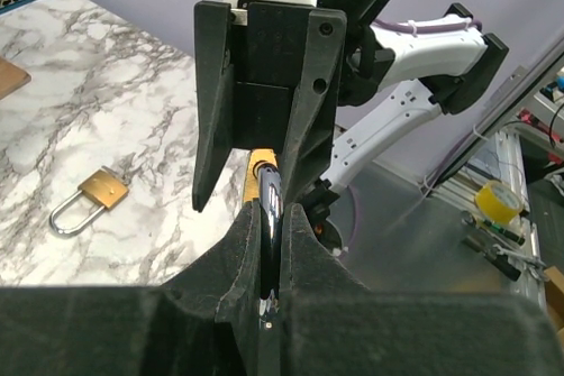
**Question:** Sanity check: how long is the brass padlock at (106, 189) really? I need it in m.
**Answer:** Roughly 0.115 m

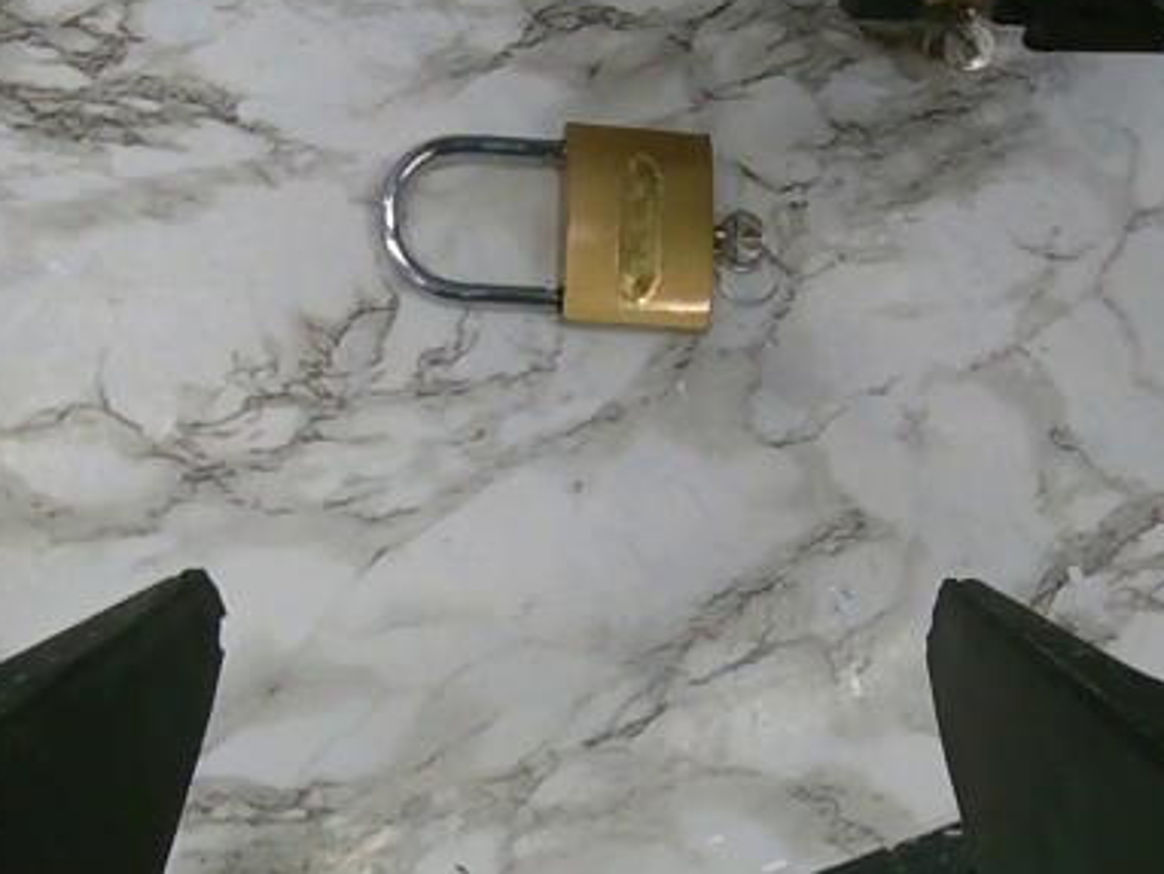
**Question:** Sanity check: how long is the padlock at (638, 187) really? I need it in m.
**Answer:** Roughly 0.110 m

